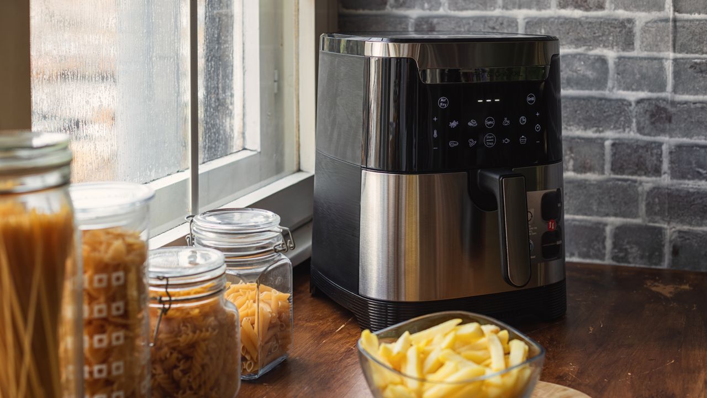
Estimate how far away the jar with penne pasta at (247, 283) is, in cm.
85.9
